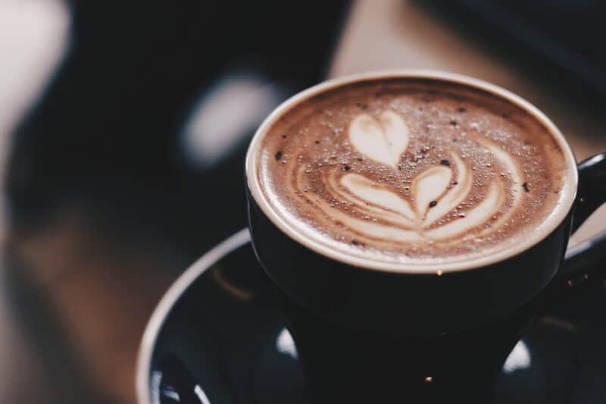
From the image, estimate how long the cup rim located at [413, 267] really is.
9.3 centimeters.
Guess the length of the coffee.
9.0 centimeters.
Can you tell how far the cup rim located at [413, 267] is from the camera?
25.9 centimeters.
